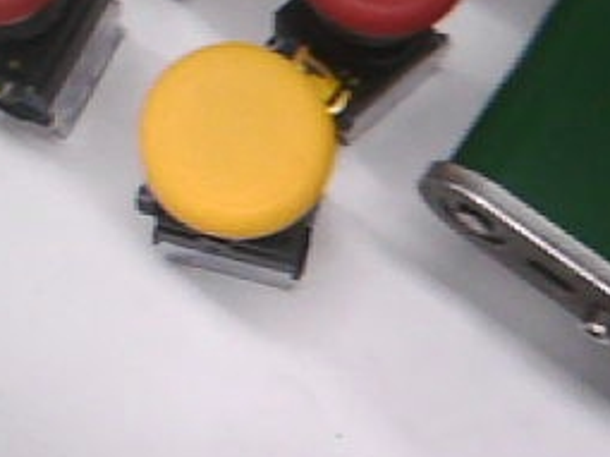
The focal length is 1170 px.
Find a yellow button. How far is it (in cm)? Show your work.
Pixel: (240, 142)
Opposite edges: (142, 141), (336, 141)
Span in pixels = 336 − 142 = 194 px
True span ≈ 3.7 cm
Distance from the camera = focal length × true span ÷ span in pixels = 1170 × 3.7 ÷ 194 = 22.3 cm
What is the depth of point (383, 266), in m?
0.299
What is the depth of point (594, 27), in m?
0.240
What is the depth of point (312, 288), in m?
0.297
